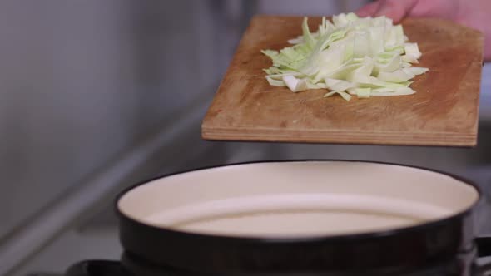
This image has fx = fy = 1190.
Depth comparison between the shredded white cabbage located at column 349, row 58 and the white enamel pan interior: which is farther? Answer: The shredded white cabbage.
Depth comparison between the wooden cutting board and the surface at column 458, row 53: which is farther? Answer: The surface at column 458, row 53.
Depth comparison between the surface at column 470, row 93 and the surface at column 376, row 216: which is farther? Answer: The surface at column 470, row 93.
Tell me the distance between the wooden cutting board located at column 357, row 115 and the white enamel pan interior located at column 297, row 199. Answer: 0.125 m.
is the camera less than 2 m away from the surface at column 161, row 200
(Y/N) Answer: Y.
